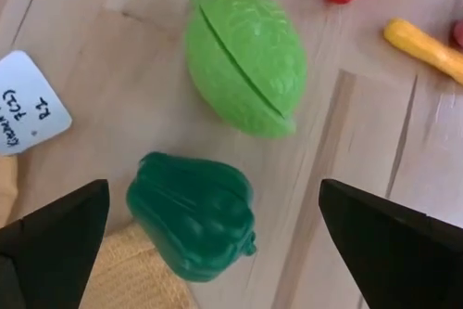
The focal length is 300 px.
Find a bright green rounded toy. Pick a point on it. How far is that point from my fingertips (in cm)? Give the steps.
Where the fingertips would meet: at (223, 192), depth ≈ 10.9 cm
Bright green rounded toy: at (244, 49), depth ≈ 11.2 cm
Forward = object depth - fingertip depth = 11.2 - 10.9 = 0.3 cm
Right of the fingertips ≈ 0.8 cm
Down from the fingertips ≈ -5.2 cm
Distance = √(forward² + right² + down²) = √(0.3² + 0.8² + (-5.2)²) = 5.3 cm
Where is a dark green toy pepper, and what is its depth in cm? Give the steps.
Location: (189, 197)
Opposite edges: (158, 152), (234, 261)
Apparent size = √((234 - 158)² + (261 - 152)²) = 133 px
Actual size ≈ 5.4 cm
Distance from the camera = focal length · actual size / apparent size = 300 · 5.4 / 133 = 12.2 cm
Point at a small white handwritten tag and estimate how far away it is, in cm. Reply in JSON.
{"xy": [24, 113], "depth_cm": 14.6}
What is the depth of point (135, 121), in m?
0.152
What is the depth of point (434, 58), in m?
0.159
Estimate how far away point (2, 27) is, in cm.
15.0
